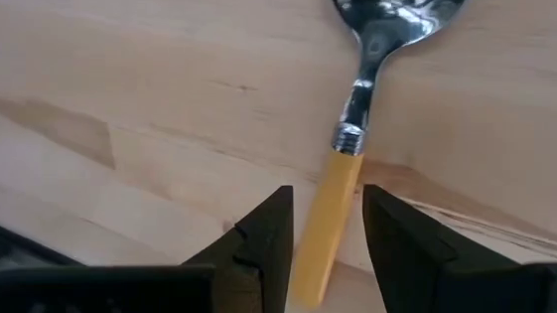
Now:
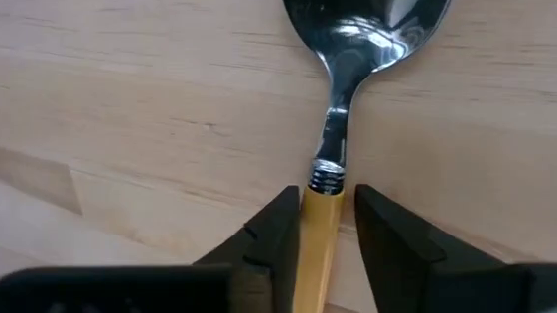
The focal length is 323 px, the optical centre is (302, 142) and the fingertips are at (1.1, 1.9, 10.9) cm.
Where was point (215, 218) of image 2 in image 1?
[241, 176]
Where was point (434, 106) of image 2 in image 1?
[452, 80]
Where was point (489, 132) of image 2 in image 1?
[500, 106]
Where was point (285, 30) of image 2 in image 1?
[323, 4]
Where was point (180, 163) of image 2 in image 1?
[213, 123]
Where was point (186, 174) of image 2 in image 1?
[217, 134]
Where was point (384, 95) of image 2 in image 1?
[409, 69]
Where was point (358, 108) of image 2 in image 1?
[383, 79]
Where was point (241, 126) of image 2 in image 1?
[274, 91]
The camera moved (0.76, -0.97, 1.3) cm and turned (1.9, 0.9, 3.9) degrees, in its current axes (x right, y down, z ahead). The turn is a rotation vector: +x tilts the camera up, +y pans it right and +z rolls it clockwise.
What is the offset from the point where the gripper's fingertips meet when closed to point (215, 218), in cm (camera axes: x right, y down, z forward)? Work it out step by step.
Same point in image 1: (241, 176)
Lens distortion: small
Corrected for the turn = (241, 176) rotated by (-1.9, -0.9, -3.9) degrees = (238, 191)
Disparity in y = 191 - 218 = -27 px
Pixels from centre = 191 - 142 = 49 px
Depth = (focal length * move down - pixels from centre * move ahead) / disparity = (323 * (-0.97) - 49 * 1.3) / (-27) = (-313.31 - 63.7) / (-27) = -377.01 / (-27) = 14.0 cm
Right of the camera = (x - centre x) * depth / focal length = (215 - 302) * 14.0 / 323 = -3.8 cm
Down from the camera = (y - centre y) * depth / focal length = (218 - 142) * 14.0 / 323 = 3.3 cm
From the fingertips = (right, down, depth) - fingertips = (-3.8, 3.3, 14.0) - (1.1, 1.9, 10.9) = (-4.9, 1.4, 3.1) cm
If I closed now, would that point be between the fingertips? no
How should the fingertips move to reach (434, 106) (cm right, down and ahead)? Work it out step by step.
Same point in image 1: (452, 80)
Lens distortion: small
Corrected for the turn = (452, 80) rotated by (-1.9, -0.9, -3.9) degrees = (441, 82)
Disparity in y = 82 - 106 = -24 px
Pixels from centre = 82 - 142 = -60 px
Depth = (focal length * move down - pixels from centre * move ahead) / disparity = (323 * (-0.97) - (-60) * 1.3) / (-24) = (-313.31 - (-78)) / (-24) = -235.31 / (-24) = 9.8 cm
Right of the camera = (x - centre x) * depth / focal length = (434 - 302) * 9.8 / 323 = 4.0 cm
Down from the camera = (y - centre y) * depth / focal length = (106 - 142) * 9.8 / 323 = -1.1 cm
From the fingertips = (right, down, depth) - fingertips = (4.0, -1.1, 9.8) - (1.1, 1.9, 10.9) = (2.9, -3.0, -1.1) cm
If I closed now, would that point be between the fingertips? no
